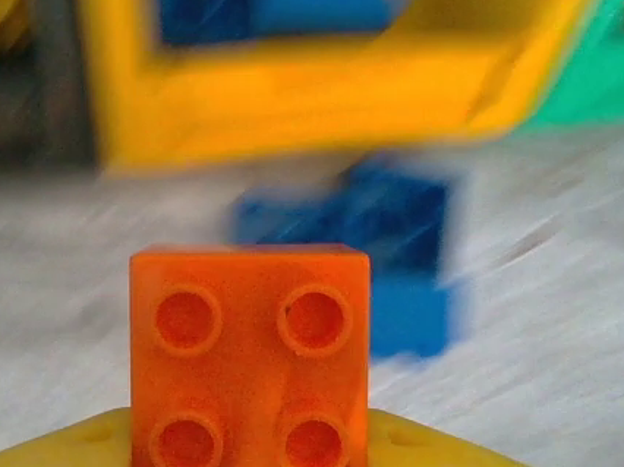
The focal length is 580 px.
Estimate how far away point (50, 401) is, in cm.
16.8
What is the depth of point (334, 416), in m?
0.072
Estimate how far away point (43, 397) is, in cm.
16.8
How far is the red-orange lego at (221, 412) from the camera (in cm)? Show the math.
Physical size: about 3.0 cm
Endpoints: (132, 412), (365, 412)
Size in the image = 365 - 132 = 233 px
Distance = focal length * physical size / size in the image = 580 * 3.0 / 233 = 7.5 cm
